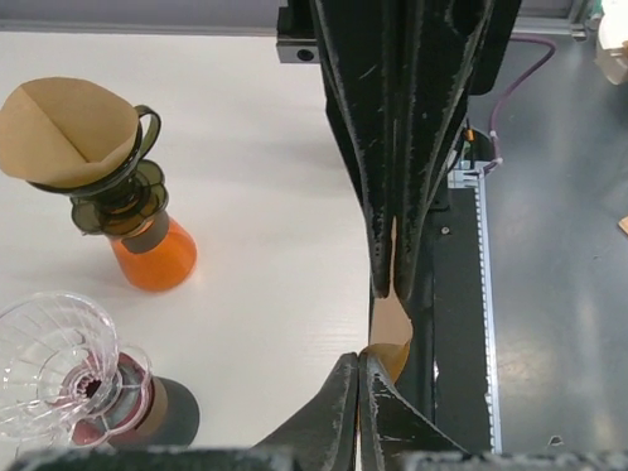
Q1. What's the horizontal offset of the brown paper coffee filter at [66, 131] from the tool tip in this view?
A1. 261 mm left

Q2. Report the distance the brown paper coffee filter at [66, 131] lies ahead of the fingertips along the gripper's heading.
A2. 315 mm

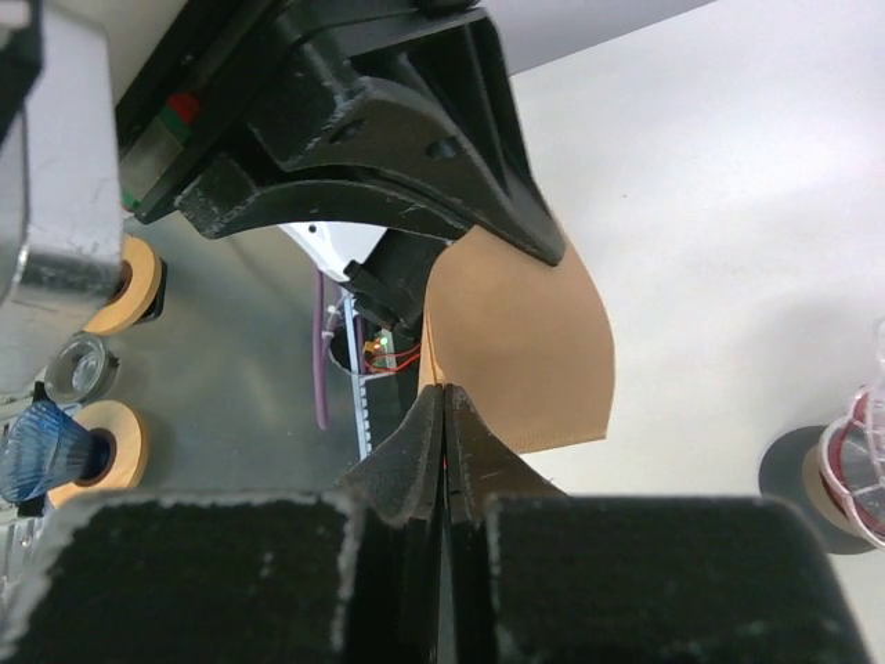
Q3. What's the horizontal offset of the brown paper coffee filter at [517, 332] from the tool tip in this view?
A3. 23 mm right

Q4. Report the distance the brown paper coffee filter at [517, 332] lies ahead of the fingertips along the gripper's heading.
A4. 28 mm

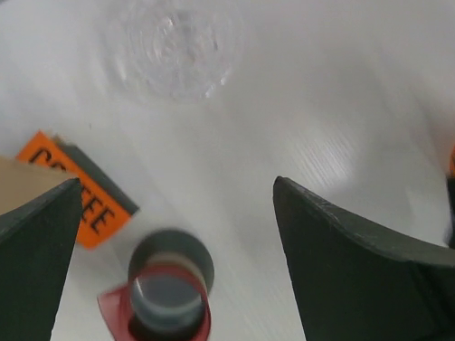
Q5. What's the horizontal offset of the brown paper at [0, 184] from the tool tip in this view?
A5. 169 mm left

Q6. Report the distance the orange box printed COFFEE at [107, 206] lies ahead of the fingertips along the gripper's heading.
A6. 83 mm

